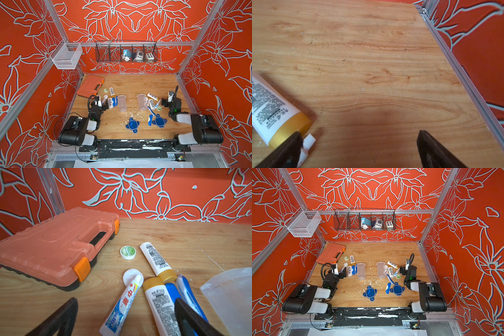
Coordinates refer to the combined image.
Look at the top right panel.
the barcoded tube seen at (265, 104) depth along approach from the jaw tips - 1.9 inches.
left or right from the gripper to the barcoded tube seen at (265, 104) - Left.
